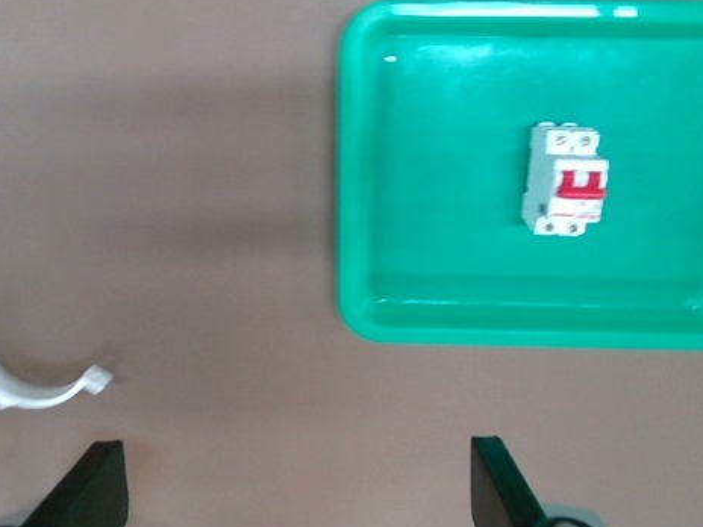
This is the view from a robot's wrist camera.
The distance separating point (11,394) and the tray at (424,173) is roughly 42.1 centimetres.
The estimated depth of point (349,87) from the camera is 42.5 centimetres.
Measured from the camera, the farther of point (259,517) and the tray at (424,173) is point (259,517).
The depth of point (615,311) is 49.9 centimetres.
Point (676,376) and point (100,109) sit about 53.8 centimetres from each other.
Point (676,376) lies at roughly 52.4 centimetres from the camera.
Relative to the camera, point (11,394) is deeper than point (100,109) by 7.5 centimetres.
